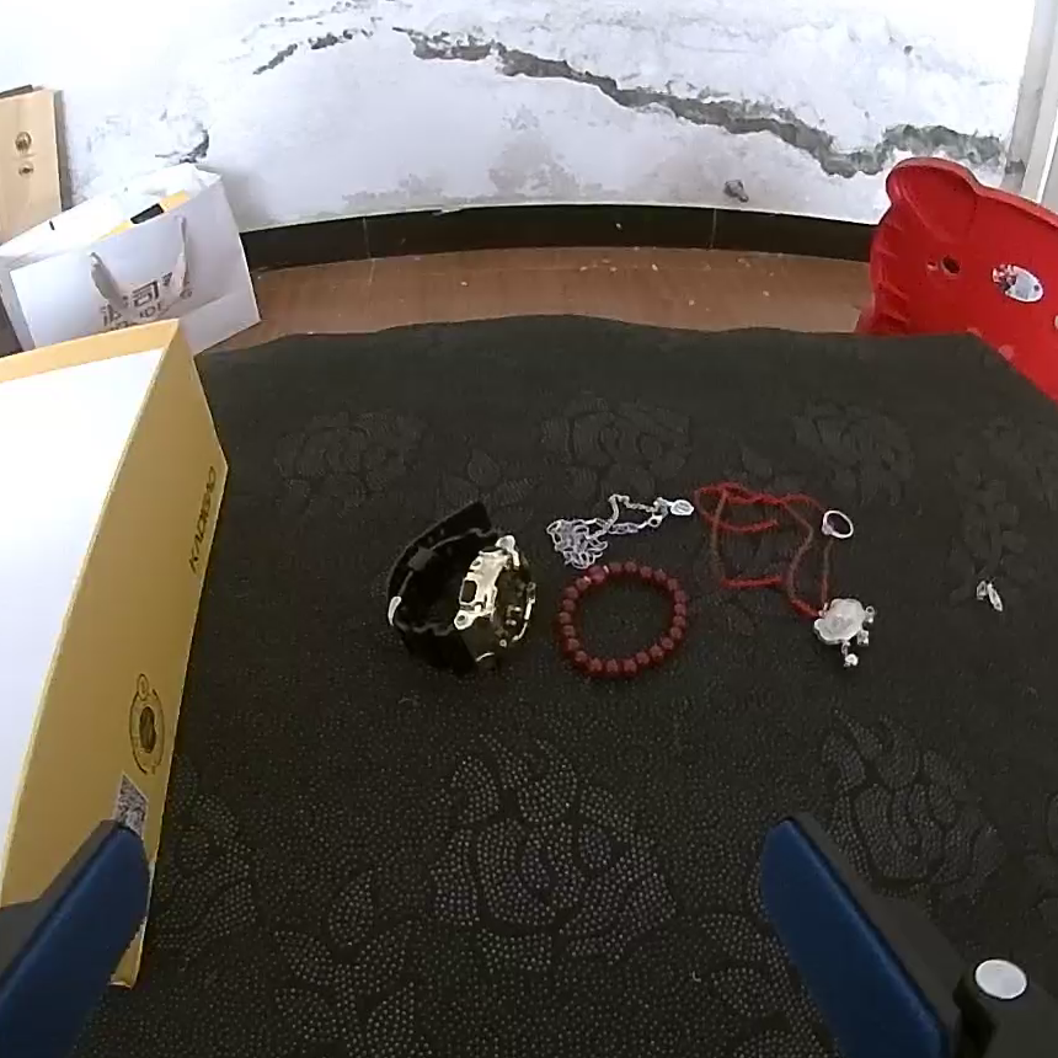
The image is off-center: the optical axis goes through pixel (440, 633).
Q: How many inches is the black-strapped watch from the camera along each axis? The axes are x right, y down, z forward; give signed x, y, z.
A: (0.2, -0.3, 12.7)
Q: Find the silver pendant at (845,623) in the camera frame (x right, y down, z forward) and report its coordinates in inches.
A: (7.7, 0.3, 13.2)
